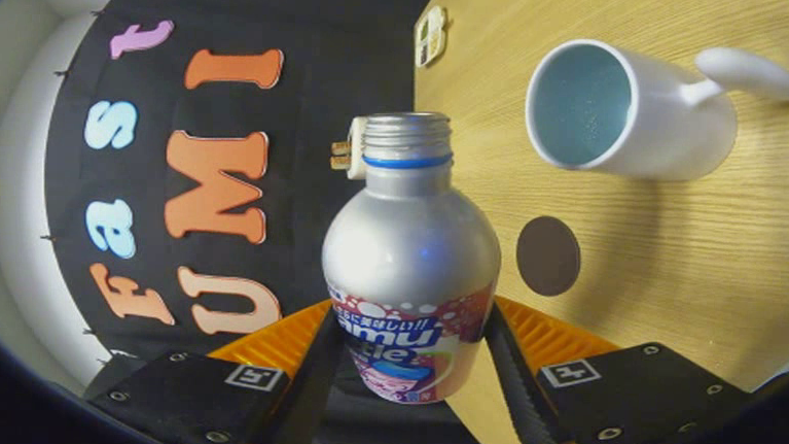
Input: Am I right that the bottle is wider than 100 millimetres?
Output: No
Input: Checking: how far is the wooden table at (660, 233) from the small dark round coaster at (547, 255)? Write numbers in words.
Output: One hundred four millimetres
